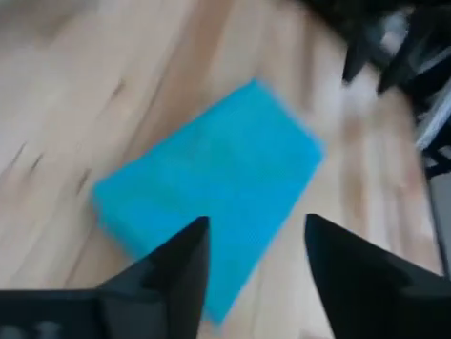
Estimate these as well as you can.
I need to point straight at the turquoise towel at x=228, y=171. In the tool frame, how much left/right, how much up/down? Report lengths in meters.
0.010 m left; 0.021 m down

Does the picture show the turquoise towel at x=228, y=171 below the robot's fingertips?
no

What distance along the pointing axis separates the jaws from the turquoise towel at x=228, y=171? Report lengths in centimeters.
12.2 cm

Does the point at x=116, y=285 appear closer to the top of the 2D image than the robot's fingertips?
no

